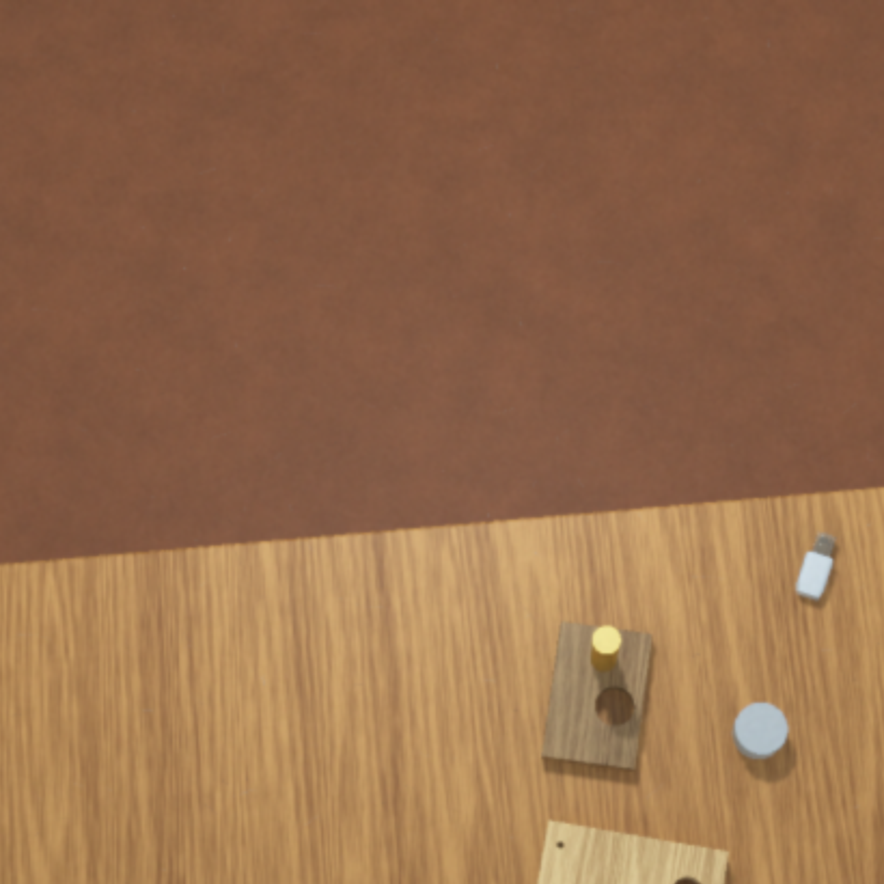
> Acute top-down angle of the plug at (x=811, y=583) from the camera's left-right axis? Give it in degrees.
70 deg
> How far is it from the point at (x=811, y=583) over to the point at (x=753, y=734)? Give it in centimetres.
10.7 cm
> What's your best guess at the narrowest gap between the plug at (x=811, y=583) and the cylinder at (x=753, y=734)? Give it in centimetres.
7.8 cm
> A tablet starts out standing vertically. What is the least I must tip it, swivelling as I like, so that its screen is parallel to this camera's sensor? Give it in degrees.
73 deg
